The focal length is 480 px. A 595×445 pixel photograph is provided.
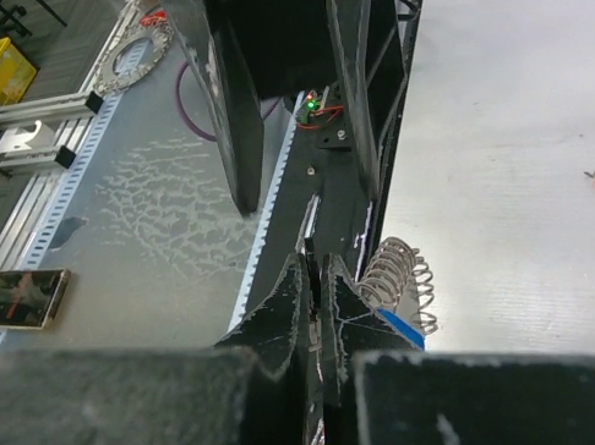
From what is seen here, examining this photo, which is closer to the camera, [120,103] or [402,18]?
[402,18]

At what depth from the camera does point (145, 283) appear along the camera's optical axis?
56.5cm

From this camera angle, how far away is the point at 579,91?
1.435 ft

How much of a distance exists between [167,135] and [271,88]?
1.624 feet

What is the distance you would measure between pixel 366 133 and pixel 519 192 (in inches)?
12.50

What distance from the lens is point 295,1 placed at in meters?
0.191

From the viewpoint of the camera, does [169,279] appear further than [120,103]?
No

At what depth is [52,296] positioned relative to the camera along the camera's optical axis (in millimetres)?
605

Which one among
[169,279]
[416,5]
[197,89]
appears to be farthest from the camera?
[197,89]

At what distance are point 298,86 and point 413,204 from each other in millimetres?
273

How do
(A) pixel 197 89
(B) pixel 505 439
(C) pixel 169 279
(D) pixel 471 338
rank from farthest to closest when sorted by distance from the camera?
(A) pixel 197 89 → (C) pixel 169 279 → (D) pixel 471 338 → (B) pixel 505 439

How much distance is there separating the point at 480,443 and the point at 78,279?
2.153 ft

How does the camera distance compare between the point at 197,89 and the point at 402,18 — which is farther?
the point at 197,89

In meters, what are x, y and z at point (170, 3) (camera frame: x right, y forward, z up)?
(-0.044, 0.167, 0.077)

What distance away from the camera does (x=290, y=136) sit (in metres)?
0.572

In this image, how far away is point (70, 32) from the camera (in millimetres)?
2971

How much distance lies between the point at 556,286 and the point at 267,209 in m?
0.298

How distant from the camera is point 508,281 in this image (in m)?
0.390

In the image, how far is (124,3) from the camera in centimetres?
92.9

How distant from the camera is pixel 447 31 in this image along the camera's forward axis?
545mm

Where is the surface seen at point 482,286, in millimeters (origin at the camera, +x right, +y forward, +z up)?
(157, 397, -54)

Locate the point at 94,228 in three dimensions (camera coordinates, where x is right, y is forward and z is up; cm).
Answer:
(-27.0, 65.2, -0.7)

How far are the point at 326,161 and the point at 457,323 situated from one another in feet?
0.745
